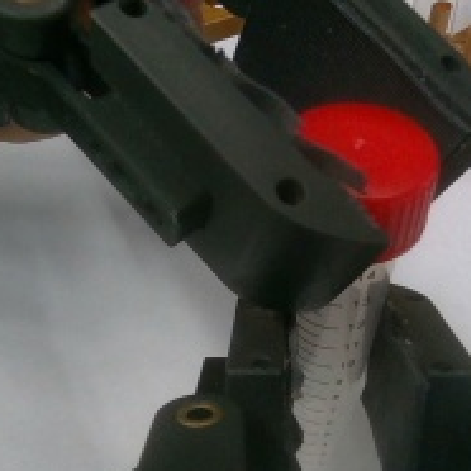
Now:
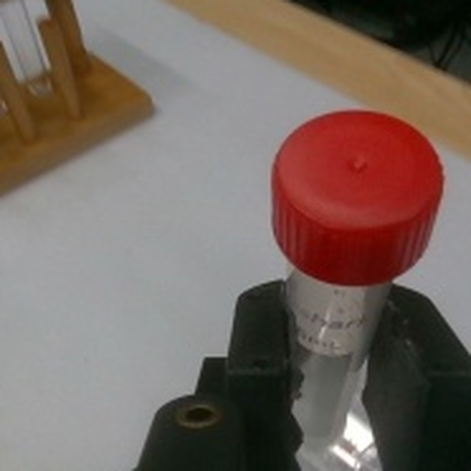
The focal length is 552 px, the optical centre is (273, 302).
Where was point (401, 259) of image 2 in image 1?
on the gripper
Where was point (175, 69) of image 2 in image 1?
out of view
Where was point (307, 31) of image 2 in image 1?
out of view
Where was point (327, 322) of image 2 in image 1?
moved
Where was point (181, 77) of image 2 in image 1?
out of view
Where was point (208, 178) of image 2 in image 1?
out of view
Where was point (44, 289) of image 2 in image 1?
out of view
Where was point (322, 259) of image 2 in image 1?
on the gripper
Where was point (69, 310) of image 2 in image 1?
out of view
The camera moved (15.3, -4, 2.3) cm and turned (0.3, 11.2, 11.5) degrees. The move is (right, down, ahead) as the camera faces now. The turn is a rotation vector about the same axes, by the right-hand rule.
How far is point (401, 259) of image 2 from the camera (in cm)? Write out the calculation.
Same point in image 1: it moves with the camera, so can't triangulate
Depth by eye ~ 6.0 cm
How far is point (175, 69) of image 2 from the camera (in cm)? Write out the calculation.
Same point in image 1: out of view, so can't triangulate
Depth by eye ~ 36.8 cm
